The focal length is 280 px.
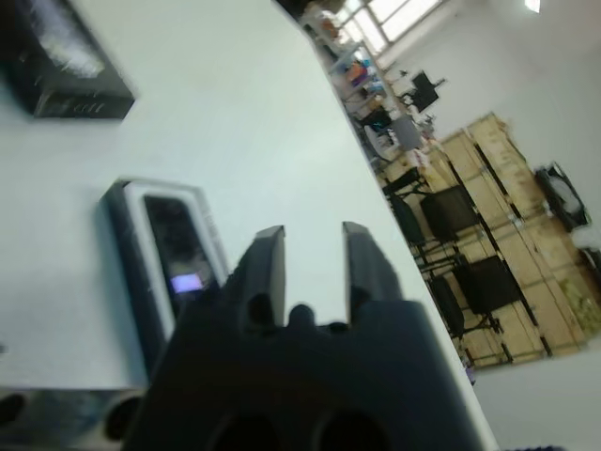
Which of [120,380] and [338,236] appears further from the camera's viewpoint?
[338,236]

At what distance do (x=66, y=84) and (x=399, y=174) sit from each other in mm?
2716

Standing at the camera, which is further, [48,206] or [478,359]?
[478,359]

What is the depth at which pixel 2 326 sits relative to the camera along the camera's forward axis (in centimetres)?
10.0

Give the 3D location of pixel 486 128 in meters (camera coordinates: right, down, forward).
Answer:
(1.773, -1.133, 2.781)

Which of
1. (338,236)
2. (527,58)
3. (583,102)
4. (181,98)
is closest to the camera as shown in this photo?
(181,98)

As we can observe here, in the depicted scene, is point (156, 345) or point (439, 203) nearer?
point (156, 345)

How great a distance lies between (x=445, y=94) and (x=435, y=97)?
228 millimetres

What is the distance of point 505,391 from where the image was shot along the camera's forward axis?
216.7cm

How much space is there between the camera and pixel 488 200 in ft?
8.631

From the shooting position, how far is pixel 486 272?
7.352 feet

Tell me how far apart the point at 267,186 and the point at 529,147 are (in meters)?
3.319

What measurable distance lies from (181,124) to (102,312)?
0.164 metres

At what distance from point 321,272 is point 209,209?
0.455 feet

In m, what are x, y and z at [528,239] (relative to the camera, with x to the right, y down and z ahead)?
(1.775, -0.018, 2.254)

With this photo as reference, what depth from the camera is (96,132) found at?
0.166 metres

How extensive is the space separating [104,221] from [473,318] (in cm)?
273.8

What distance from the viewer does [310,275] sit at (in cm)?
28.0

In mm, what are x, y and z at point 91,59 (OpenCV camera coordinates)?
(-127, -106, 158)

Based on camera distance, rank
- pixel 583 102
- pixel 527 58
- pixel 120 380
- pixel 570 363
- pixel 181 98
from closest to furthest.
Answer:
pixel 120 380 → pixel 181 98 → pixel 570 363 → pixel 583 102 → pixel 527 58

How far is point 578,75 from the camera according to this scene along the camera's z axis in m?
2.529

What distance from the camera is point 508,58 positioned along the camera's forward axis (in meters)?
3.056

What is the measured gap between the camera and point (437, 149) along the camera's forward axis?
2978mm
